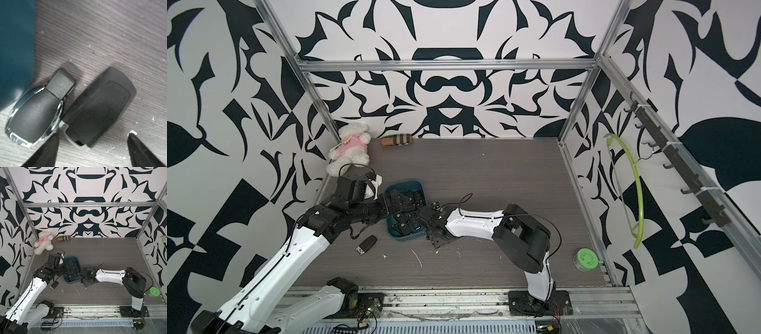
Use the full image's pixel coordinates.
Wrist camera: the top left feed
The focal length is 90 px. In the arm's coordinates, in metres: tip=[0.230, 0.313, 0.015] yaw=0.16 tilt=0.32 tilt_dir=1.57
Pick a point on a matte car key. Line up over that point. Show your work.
Matte car key: pixel (97, 106)
Spot straight below the gripper: (97, 137)
Offset right in the image ~ 0.000 m
Offset up in the image ~ 0.036 m
Image right, in the arm's axes = (cos(yaw), sin(yaw)) = (cos(0.16), sin(0.16)) = (0.987, 0.159)
Image up, in the arm's axes = (-sin(yaw), cos(yaw)) = (-0.159, 0.987)
Move = offset right * image right + offset up * image up = 0.000 * (0.987, 0.159) + 0.036 * (-0.159, 0.987) = (-0.006, 0.036) m
Goal = tip + move = (0.230, 0.313) + (-0.006, 0.036) = (0.224, 0.349) m
Length of the move = sqrt((-0.006)**2 + 0.036**2) = 0.036 m
Already lined up (within 0.02 m)? 0.036 >= 0.02, so no
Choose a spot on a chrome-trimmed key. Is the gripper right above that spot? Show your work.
Chrome-trimmed key: pixel (34, 114)
Spot straight below the gripper: (97, 137)
Offset right in the image ~ -0.051 m
Offset up in the image ~ 0.030 m
Image right, in the arm's axes = (cos(yaw), sin(yaw)) = (cos(0.16), sin(0.16)) = (0.987, 0.159)
Image up, in the arm's axes = (-sin(yaw), cos(yaw)) = (-0.159, 0.987)
Move = offset right * image right + offset up * image up = -0.051 * (0.987, 0.159) + 0.030 * (-0.159, 0.987) = (-0.055, 0.022) m
Goal = tip + move = (0.230, 0.313) + (-0.055, 0.022) = (0.175, 0.335) m
Length of the move = sqrt((-0.055)**2 + 0.022**2) = 0.059 m
Lined up (within 0.02 m)? 0.059 >= 0.02, so no
